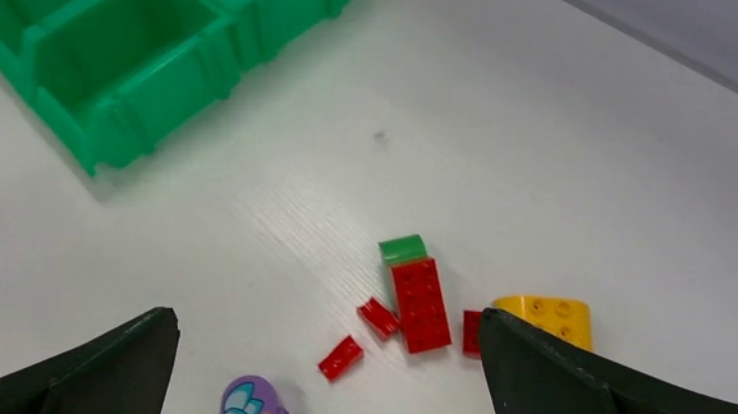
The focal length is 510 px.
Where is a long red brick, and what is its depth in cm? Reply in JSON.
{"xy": [421, 304], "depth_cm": 34.8}
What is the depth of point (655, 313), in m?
0.368
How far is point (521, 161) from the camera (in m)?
0.434
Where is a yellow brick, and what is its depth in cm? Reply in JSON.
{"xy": [546, 317], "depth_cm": 31.5}
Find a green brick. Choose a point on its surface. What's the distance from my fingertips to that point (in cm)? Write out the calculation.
Where the fingertips would meet: pixel (324, 318), depth ~ 14.9 cm
Green brick: pixel (403, 251), depth ~ 37.0 cm
Ahead = object depth - fingertip depth = 37.0 - 14.9 = 22.1 cm
Right of the fingertips ~ 5.8 cm
Down from the fingertips ~ -1.9 cm
Straight-line distance = sqrt(ahead**2 + right**2 + down**2) = sqrt(22.1**2 + 5.8**2 + (-1.9)**2) = 22.9 cm
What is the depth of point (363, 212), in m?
0.422
